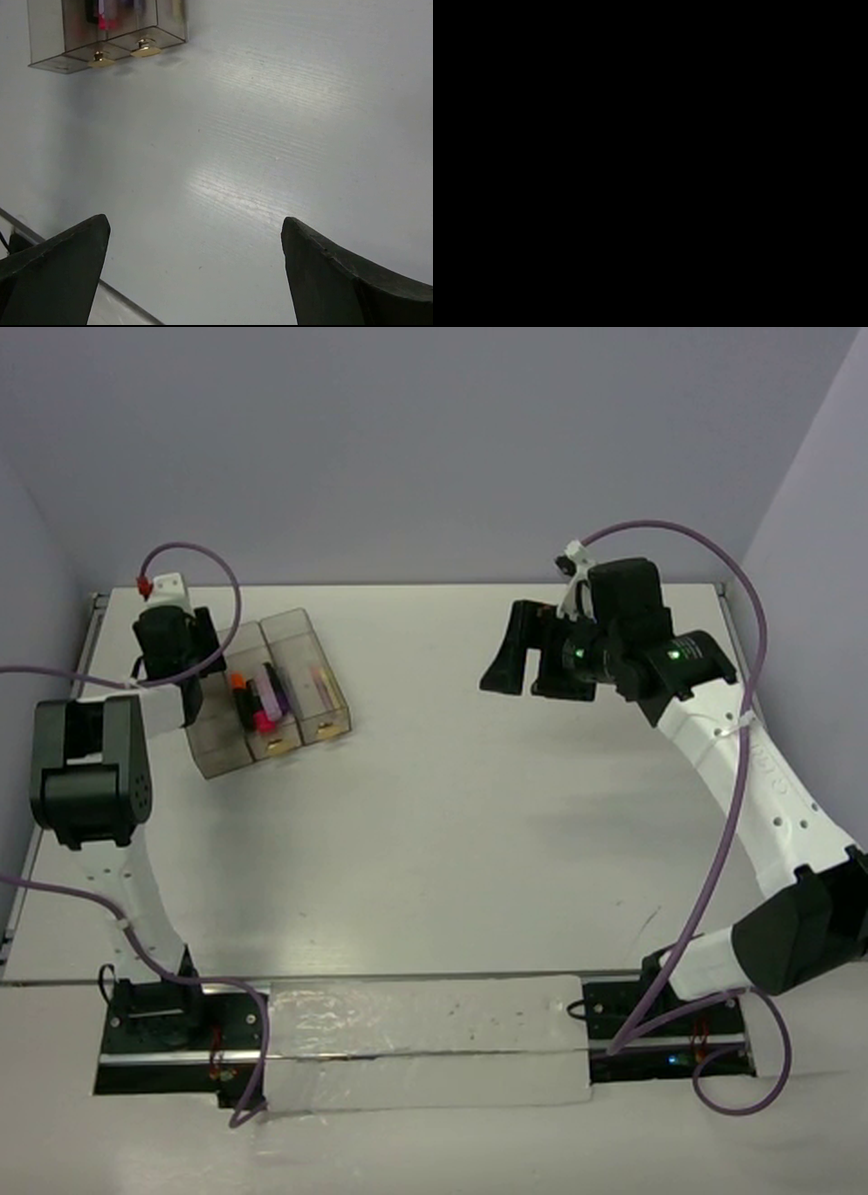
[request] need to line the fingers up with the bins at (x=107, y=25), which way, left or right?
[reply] left
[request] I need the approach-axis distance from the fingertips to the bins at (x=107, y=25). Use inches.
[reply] 14.9
